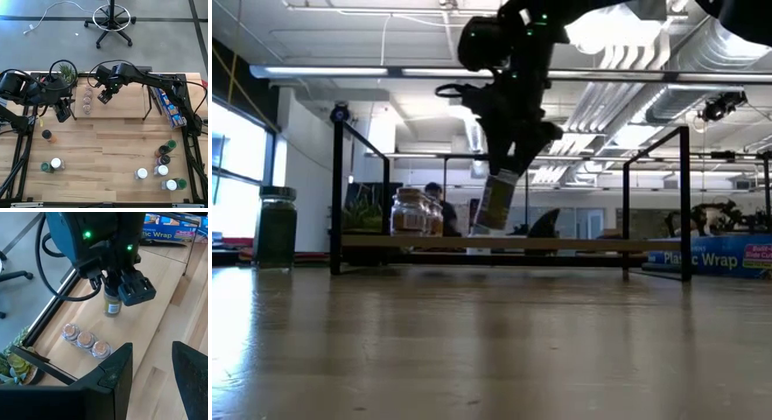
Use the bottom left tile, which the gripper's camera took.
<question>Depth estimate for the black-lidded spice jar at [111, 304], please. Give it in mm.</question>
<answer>From where the picture was taken, the black-lidded spice jar at [111, 304] is about 404 mm away.</answer>
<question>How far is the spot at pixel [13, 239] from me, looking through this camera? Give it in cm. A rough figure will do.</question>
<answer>Looking through the camera, the spot at pixel [13, 239] is about 201 cm away.</answer>
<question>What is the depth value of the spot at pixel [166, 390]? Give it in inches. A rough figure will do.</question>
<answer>The camera is separated from the spot at pixel [166, 390] by 17 in.</answer>
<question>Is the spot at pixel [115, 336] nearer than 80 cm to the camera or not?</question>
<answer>Yes.</answer>
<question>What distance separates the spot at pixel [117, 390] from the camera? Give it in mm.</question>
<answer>In this image, the depth of the spot at pixel [117, 390] is roughly 62 mm.</answer>
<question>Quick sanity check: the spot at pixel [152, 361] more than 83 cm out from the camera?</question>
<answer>No.</answer>
